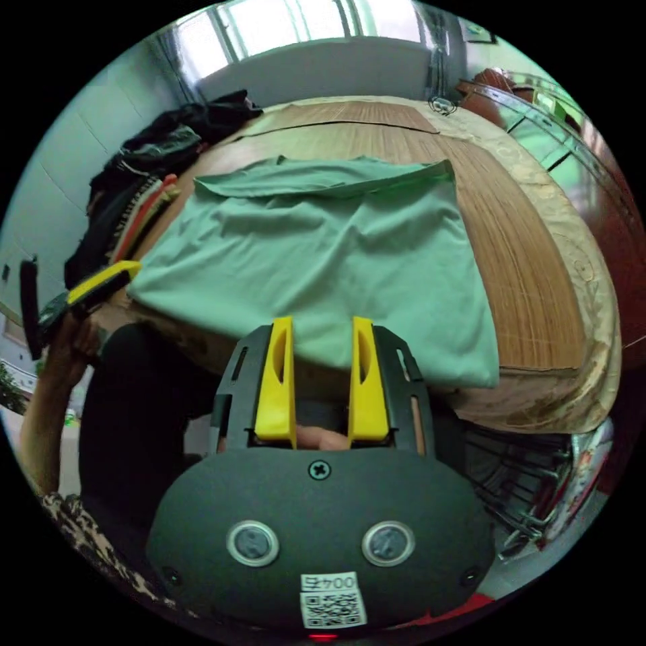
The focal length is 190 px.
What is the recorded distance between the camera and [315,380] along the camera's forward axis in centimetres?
21.4

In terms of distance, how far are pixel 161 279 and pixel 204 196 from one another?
0.241 meters

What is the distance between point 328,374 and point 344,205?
24.9cm

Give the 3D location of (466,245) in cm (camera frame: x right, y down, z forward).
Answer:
(20.2, -11.6, 20.7)

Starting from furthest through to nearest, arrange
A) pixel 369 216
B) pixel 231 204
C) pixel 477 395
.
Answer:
pixel 231 204 > pixel 369 216 > pixel 477 395

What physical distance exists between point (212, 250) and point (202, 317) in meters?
0.126

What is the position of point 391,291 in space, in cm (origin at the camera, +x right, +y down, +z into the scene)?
(7.6, -4.2, 20.2)

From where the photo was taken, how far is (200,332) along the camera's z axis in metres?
0.242

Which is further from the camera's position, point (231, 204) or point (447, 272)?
point (231, 204)

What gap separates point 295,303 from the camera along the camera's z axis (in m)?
0.214

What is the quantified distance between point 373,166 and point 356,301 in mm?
313

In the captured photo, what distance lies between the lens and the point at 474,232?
233mm

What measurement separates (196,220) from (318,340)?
1.239 feet

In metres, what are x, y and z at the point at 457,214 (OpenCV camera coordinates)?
(0.212, -0.180, 0.222)

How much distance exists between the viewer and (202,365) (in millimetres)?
303

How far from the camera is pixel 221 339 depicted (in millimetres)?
231

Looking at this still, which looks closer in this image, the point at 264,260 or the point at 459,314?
the point at 459,314

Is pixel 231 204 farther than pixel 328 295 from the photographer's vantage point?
Yes

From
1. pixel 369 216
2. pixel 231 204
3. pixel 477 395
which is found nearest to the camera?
pixel 477 395

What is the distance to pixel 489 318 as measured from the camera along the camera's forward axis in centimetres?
16.2

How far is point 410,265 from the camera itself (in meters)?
0.209

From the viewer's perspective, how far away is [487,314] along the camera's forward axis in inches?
6.45

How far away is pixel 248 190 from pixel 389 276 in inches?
13.79
